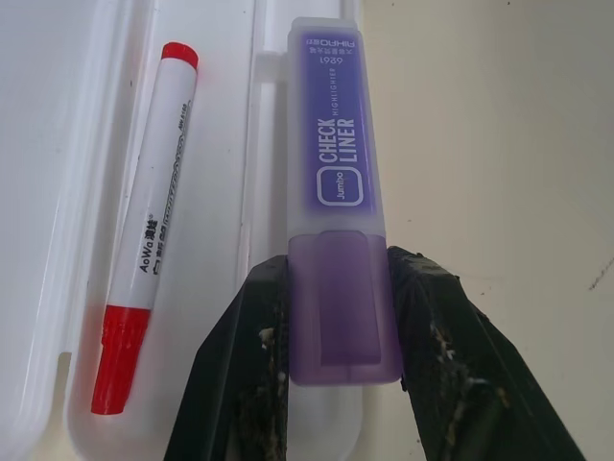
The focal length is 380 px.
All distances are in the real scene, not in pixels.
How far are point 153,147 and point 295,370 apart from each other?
9.4 cm

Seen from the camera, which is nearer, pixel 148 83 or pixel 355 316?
pixel 355 316

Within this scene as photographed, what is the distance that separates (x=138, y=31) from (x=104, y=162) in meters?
0.06

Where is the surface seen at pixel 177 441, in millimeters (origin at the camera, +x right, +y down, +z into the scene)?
(-18, 29, 53)

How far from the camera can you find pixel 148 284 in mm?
125

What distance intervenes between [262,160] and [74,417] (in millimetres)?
104

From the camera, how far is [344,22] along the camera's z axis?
11.8 centimetres

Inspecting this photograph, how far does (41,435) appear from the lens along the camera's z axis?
11.7cm

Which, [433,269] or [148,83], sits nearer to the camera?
[433,269]

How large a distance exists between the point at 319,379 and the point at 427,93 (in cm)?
12.0

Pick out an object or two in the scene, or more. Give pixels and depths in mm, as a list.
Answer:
- purple marker [338, 206]: 96 mm

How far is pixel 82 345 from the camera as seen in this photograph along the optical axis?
121 millimetres

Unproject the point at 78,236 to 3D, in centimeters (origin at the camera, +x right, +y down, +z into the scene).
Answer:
(-7.8, 0.2, 12.7)

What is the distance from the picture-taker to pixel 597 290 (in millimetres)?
137

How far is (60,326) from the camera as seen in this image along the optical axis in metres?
0.12

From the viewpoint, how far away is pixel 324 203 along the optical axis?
9.6 centimetres

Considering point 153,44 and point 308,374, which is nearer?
point 308,374

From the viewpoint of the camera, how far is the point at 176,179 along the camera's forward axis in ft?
0.44
